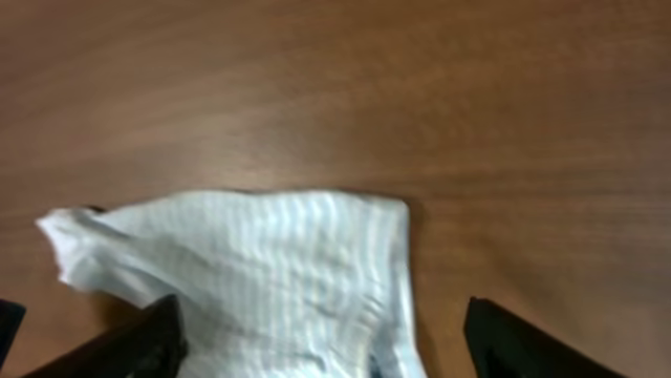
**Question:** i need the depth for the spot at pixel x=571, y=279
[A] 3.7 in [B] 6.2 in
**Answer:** [B]

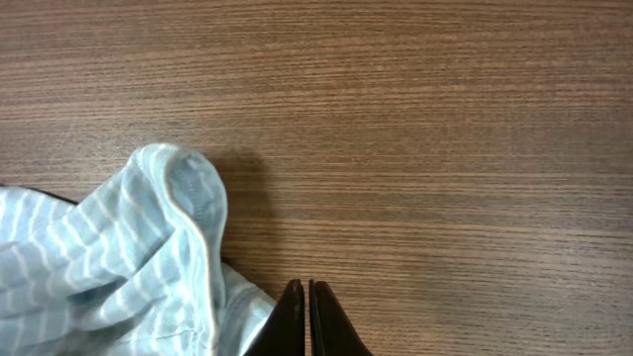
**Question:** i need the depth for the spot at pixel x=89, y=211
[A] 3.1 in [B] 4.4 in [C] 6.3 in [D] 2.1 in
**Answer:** [C]

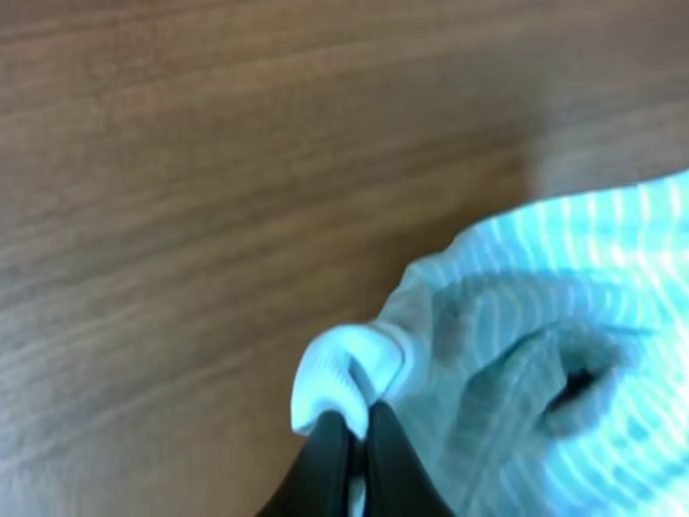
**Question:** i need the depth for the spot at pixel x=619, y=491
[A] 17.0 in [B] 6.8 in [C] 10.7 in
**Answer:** [B]

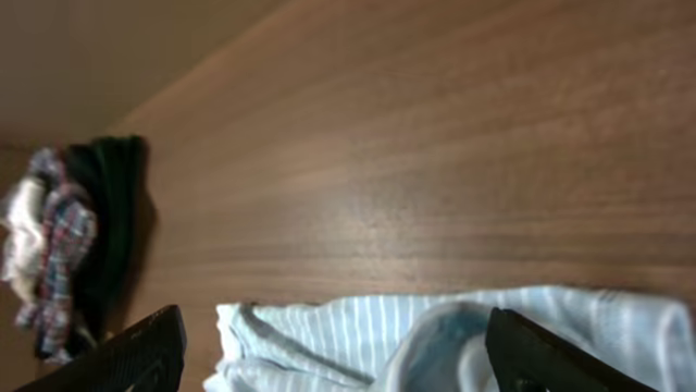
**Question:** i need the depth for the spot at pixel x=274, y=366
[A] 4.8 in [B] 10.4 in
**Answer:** [B]

